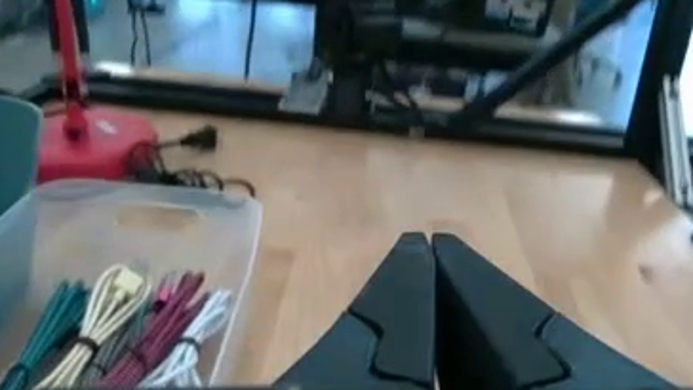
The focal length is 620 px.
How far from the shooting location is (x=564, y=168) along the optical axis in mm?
699

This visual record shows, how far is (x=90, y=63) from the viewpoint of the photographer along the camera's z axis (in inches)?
33.70

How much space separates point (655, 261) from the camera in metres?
0.52

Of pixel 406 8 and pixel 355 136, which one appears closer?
pixel 406 8

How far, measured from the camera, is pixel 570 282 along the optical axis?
0.48 m

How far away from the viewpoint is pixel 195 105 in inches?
29.97

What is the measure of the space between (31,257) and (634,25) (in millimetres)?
672

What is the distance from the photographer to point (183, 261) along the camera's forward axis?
1.507 ft

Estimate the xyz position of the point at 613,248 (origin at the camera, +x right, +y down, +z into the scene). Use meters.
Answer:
(0.234, 0.046, 0.534)

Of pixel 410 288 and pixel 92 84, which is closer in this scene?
pixel 410 288

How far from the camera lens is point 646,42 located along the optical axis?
703 millimetres

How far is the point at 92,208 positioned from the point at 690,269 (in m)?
0.50

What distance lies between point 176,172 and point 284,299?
0.22 m

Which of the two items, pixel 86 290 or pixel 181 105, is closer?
pixel 86 290

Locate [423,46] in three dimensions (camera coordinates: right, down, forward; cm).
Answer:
(12.5, -24.1, 98.3)

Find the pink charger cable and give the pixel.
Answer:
(170, 337)

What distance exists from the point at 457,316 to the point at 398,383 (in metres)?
0.03

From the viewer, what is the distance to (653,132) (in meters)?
0.71
